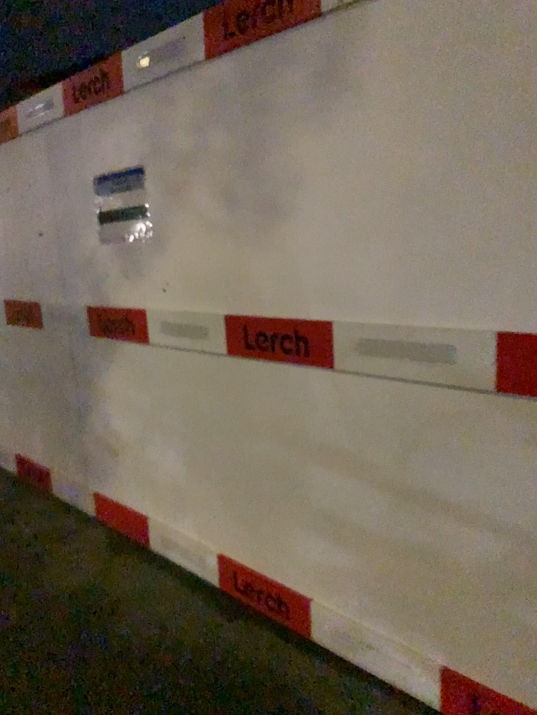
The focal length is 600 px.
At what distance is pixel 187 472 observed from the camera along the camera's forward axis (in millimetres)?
2527

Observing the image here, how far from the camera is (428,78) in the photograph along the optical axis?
1.48 meters

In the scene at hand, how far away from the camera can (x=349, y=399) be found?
6.00 ft

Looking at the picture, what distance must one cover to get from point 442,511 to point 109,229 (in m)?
1.82

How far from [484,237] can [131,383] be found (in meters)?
1.78

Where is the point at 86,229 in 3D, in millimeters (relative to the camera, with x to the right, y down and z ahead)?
(-840, -562, 2791)

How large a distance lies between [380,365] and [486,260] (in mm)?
429

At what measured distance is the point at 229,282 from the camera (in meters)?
2.13

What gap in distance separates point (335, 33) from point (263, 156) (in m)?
0.42

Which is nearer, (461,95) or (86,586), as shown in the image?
(461,95)

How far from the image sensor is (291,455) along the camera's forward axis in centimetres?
206

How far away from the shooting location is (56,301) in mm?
3164

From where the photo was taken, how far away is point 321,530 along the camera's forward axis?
201 cm

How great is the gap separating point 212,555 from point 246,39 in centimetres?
193

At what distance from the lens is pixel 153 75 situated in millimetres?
2227

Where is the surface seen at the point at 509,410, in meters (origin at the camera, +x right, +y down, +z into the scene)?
(0.59, 0.15, 1.46)

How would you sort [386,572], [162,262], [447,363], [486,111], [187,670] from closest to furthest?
1. [486,111]
2. [447,363]
3. [386,572]
4. [187,670]
5. [162,262]

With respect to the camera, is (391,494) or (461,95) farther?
(391,494)

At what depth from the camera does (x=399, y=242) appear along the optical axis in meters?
1.61

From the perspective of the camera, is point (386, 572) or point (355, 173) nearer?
point (355, 173)

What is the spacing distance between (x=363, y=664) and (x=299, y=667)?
0.21 m

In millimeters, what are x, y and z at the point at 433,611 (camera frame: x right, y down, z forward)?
(479, 756, 1729)

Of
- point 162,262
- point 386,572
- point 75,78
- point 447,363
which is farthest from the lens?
point 75,78
